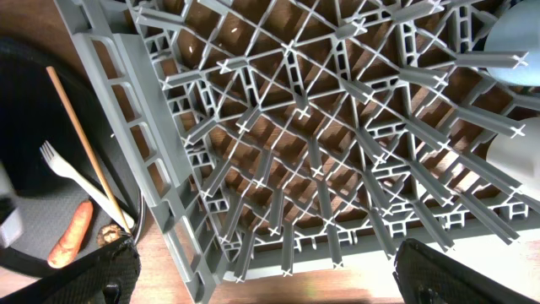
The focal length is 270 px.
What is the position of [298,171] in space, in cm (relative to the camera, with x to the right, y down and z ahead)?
(3.7, 2.3, 32.7)

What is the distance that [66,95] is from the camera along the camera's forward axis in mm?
335

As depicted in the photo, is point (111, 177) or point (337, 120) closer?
point (337, 120)

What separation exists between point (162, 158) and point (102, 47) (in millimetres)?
132

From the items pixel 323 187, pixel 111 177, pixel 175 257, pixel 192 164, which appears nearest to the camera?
pixel 175 257

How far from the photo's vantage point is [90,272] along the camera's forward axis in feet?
0.228

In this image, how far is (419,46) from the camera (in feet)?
0.889

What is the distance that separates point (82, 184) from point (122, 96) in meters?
0.182

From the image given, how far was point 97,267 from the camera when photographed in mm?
72

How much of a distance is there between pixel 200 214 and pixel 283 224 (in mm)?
107

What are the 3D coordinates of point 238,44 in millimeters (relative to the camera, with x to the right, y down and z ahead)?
(-31, -116, 295)

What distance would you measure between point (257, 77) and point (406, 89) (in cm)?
15.6

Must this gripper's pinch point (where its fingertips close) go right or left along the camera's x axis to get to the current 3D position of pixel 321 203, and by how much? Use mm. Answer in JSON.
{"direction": "right", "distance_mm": 55}

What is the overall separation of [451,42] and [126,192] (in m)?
0.426

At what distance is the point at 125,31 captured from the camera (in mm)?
277

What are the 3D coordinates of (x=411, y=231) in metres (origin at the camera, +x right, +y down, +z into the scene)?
(0.182, 0.101, 0.344)

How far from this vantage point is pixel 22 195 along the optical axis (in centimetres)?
40.2

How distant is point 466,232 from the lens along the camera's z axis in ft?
1.058

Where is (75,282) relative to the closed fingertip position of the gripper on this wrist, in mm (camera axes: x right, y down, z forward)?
(-45, -4, -31)

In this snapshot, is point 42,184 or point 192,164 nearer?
point 192,164

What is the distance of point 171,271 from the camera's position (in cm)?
42.7

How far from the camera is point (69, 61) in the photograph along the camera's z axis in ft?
1.073

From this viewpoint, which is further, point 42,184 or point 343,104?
point 42,184

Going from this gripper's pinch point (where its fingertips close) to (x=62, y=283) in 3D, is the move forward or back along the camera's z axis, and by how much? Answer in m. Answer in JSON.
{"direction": "back", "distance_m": 0.033}

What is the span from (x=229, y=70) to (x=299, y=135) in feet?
0.340

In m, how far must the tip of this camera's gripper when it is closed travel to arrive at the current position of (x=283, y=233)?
0.254

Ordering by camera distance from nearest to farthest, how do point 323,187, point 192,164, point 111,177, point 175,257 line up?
1. point 175,257
2. point 323,187
3. point 192,164
4. point 111,177
